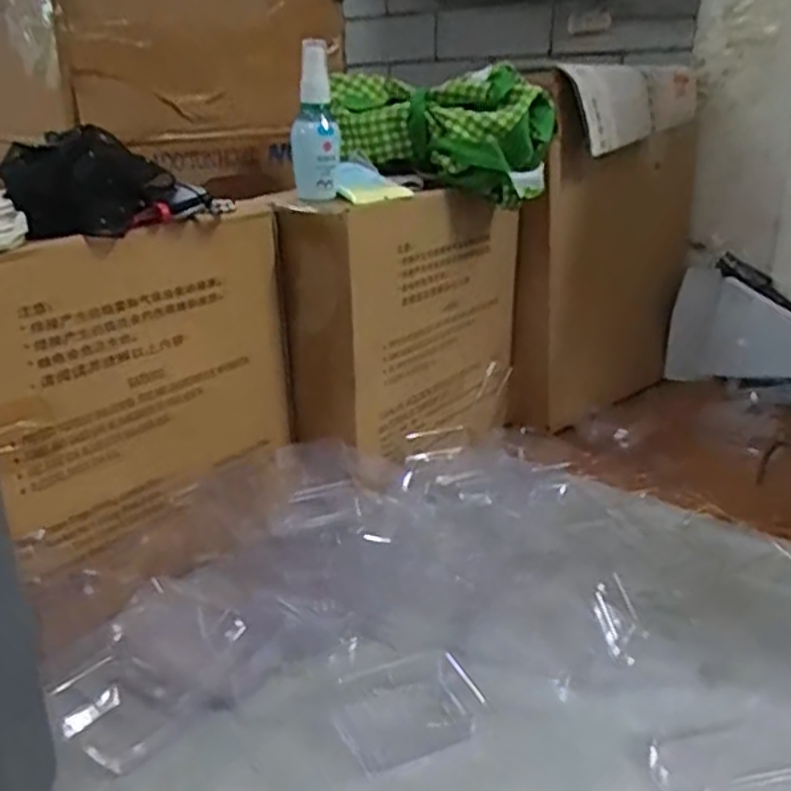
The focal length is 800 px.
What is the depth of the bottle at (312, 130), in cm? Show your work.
Edges: (315, 38), (315, 201)
Physical span ≈ 13.4 cm
Span in the image = 201 − 38 = 163 px
Depth = focal length × physical span ÷ span in the image = 800 × 13.4 ÷ 163 = 65.8 cm
